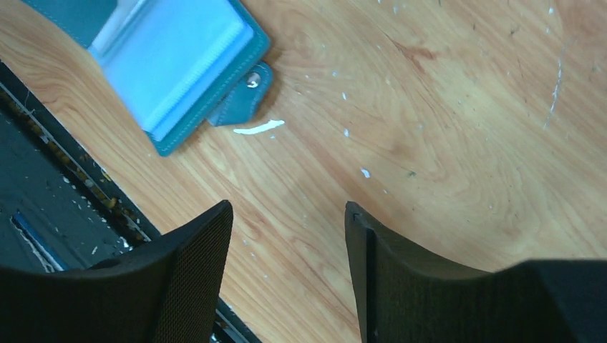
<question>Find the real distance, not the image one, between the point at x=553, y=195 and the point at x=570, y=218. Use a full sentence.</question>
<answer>Between the point at x=553, y=195 and the point at x=570, y=218, the distance is 1.4cm.</answer>
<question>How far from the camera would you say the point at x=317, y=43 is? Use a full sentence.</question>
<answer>The estimated depth of the point at x=317, y=43 from the camera is 17.8cm.</answer>
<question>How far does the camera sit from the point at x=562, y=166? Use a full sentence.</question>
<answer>The point at x=562, y=166 appears at a camera distance of 15.6cm.</answer>
